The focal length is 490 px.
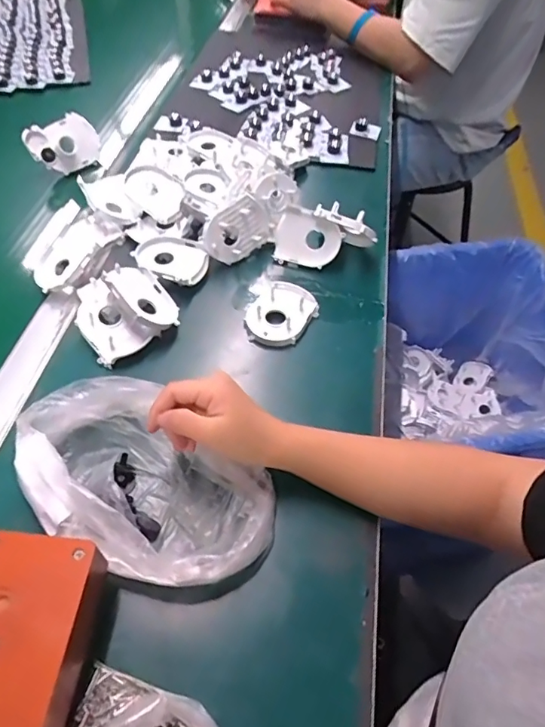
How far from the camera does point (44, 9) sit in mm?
1014

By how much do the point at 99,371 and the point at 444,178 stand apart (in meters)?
0.994

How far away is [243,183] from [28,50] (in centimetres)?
60.7

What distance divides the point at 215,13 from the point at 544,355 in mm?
1735

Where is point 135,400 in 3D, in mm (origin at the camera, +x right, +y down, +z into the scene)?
(-125, 34, 446)

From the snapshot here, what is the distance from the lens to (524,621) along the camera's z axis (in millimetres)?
270

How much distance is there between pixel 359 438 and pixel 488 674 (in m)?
0.193

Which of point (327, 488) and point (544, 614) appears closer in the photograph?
point (544, 614)

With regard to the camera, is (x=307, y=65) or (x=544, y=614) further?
(x=307, y=65)

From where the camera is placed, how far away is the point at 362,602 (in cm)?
38.5

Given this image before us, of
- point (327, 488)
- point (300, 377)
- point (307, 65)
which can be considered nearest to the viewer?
point (327, 488)

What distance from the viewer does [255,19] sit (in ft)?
3.415

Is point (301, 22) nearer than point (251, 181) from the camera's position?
No

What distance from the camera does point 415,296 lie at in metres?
0.959

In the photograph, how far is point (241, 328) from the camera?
0.553 m

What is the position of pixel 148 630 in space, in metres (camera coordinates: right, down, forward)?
(-0.093, 0.200, 0.365)

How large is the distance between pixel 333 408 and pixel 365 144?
0.506 m

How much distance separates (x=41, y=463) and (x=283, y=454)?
0.199 m

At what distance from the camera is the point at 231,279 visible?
1.983 feet

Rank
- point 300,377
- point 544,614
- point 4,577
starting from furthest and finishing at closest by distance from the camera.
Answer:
point 300,377 → point 4,577 → point 544,614

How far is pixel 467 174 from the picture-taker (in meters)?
1.194

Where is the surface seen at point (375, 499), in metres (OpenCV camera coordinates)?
(0.085, 0.113, 0.410)

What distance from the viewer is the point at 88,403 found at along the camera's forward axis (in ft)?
1.395
